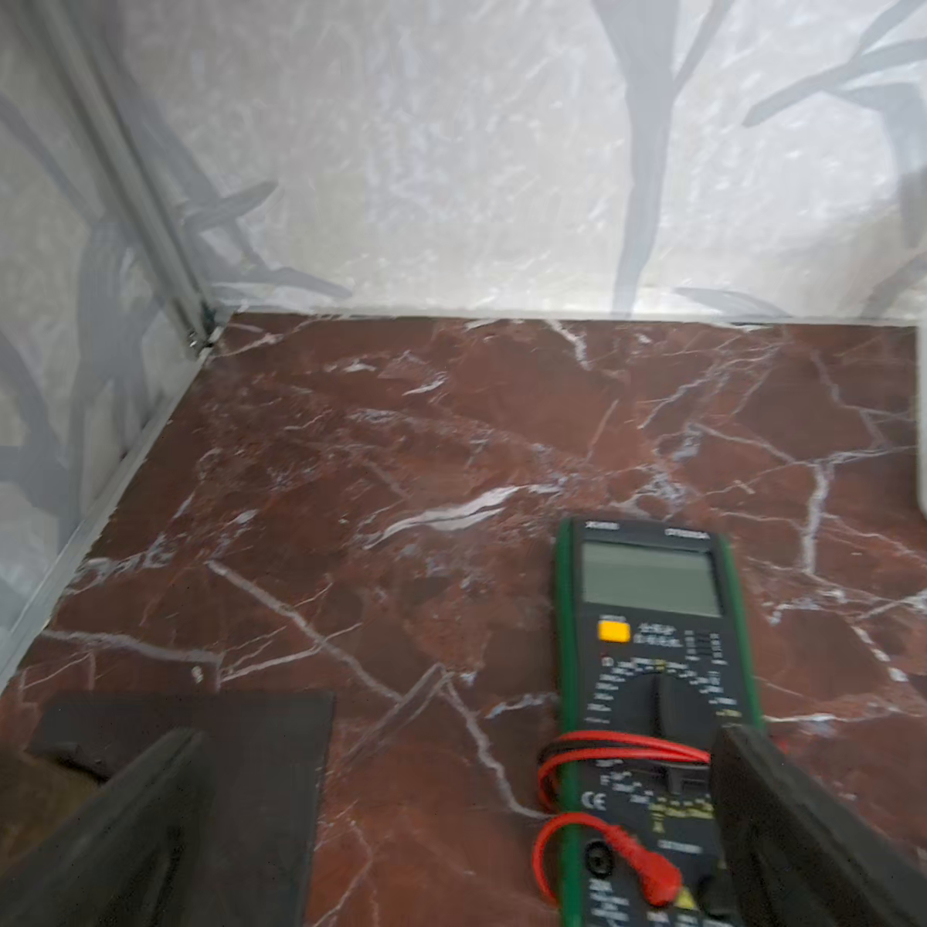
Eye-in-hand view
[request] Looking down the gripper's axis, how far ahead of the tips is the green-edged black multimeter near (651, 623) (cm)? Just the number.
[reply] 12.0
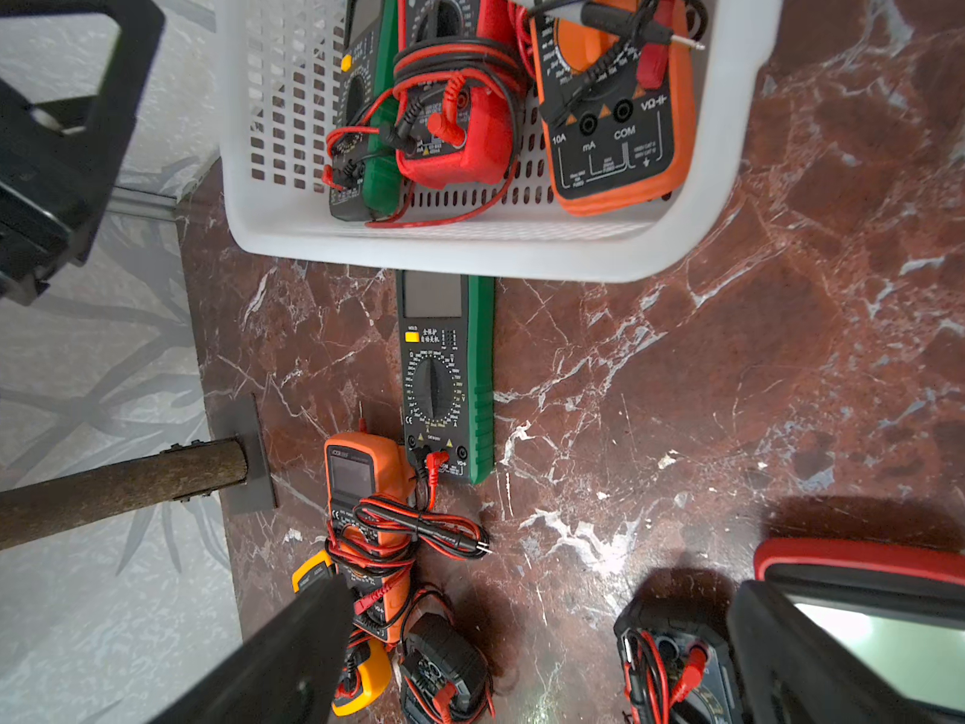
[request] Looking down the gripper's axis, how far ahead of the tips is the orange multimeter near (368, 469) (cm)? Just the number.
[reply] 20.6
